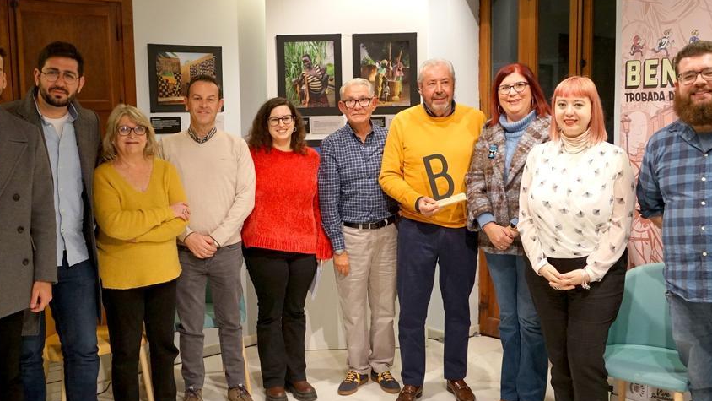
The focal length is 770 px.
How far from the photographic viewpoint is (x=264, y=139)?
12.4 feet

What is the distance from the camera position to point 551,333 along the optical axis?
3125 millimetres

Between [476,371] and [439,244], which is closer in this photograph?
[439,244]

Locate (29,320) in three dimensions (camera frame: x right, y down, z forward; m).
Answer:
(-1.31, 0.48, 3.06)

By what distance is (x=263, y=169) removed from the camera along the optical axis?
149 inches

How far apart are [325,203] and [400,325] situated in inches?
28.1

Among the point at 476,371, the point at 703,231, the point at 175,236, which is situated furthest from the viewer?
the point at 476,371

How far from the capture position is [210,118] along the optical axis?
3609 mm

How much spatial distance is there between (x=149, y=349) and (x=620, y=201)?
2.24m

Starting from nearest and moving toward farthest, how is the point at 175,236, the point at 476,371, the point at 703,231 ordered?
1. the point at 703,231
2. the point at 175,236
3. the point at 476,371

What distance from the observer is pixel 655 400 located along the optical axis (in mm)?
3728

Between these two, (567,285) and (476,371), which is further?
(476,371)

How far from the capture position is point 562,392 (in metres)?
3.18

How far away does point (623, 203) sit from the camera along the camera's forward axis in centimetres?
290

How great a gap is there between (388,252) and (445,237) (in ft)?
1.26

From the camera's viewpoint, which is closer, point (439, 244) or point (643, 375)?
point (643, 375)

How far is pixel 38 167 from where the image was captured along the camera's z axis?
9.72 ft

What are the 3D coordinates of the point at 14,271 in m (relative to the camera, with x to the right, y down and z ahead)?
(-1.27, 0.26, 2.85)

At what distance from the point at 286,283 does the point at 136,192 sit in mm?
913

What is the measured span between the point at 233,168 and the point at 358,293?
93cm

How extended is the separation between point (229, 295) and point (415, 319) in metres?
0.92

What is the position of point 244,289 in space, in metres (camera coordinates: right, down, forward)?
(-0.73, 0.58, 5.01)

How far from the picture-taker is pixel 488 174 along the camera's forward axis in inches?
137
